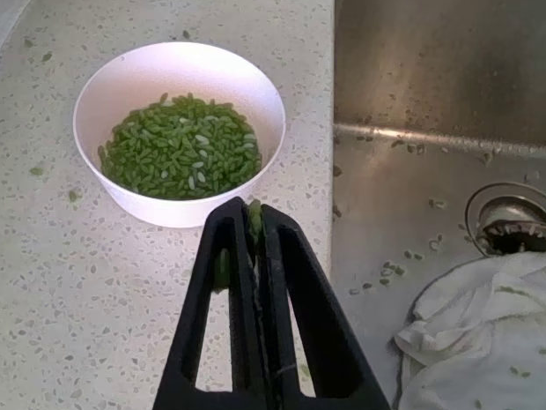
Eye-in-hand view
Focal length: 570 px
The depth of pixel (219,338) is 32 cm.
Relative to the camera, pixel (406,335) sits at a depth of 53 cm.
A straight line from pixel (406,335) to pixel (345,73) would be 27 cm long.
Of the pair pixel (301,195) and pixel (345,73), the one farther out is pixel (345,73).
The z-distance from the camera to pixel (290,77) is 44 cm.
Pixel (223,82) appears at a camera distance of 38 cm.
